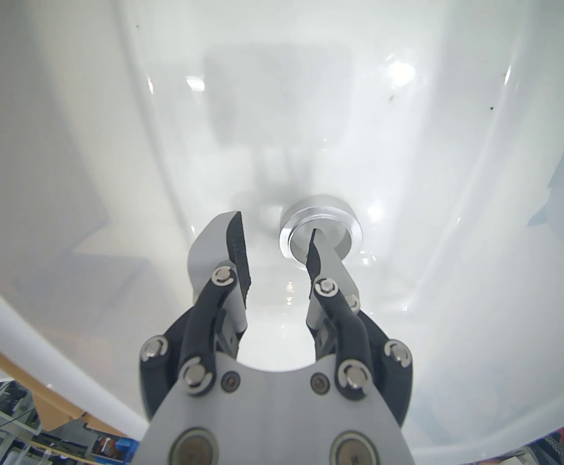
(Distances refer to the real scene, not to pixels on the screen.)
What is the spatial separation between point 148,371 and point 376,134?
135 mm

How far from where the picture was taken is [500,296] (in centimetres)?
15.8

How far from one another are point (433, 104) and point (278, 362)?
0.843 feet

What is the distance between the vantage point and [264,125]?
10.4 centimetres

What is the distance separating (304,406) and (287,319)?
0.450 ft

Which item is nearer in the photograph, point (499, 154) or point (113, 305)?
point (499, 154)

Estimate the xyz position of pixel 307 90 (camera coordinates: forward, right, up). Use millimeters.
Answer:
(95, 15, 66)

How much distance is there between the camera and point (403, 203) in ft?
0.40

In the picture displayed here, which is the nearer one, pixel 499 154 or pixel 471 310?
pixel 499 154

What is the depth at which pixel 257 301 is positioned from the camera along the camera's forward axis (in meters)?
0.18

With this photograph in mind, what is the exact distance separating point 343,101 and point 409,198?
6.6cm

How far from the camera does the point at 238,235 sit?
11.1cm

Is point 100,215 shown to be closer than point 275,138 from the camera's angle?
No

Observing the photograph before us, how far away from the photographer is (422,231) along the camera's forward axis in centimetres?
13.0

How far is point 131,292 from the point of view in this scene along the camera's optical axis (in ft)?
0.49

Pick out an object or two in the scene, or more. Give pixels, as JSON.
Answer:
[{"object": "metal ring", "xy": [317, 208]}]

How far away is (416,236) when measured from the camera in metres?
0.13

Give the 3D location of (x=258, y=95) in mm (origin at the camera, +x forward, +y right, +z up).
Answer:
(97, -7, 66)
